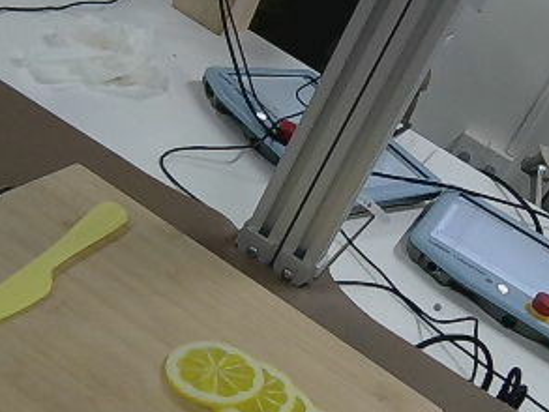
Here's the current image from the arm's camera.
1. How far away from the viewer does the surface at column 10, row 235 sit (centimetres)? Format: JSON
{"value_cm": 57.6}
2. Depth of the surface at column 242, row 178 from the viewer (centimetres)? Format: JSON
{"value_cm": 100.4}
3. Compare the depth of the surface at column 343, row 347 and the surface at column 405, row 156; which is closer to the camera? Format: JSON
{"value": "surface at column 343, row 347"}
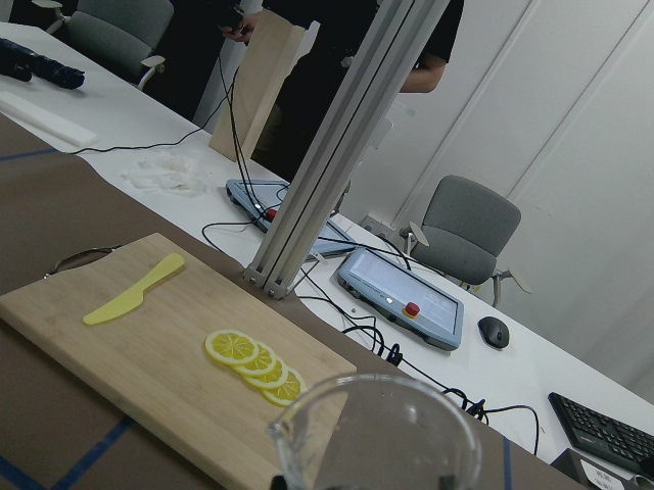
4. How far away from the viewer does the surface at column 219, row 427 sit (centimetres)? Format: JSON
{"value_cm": 43.7}
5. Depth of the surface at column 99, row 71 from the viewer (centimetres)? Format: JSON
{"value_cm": 142.5}
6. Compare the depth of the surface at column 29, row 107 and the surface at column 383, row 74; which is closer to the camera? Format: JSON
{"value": "surface at column 383, row 74"}
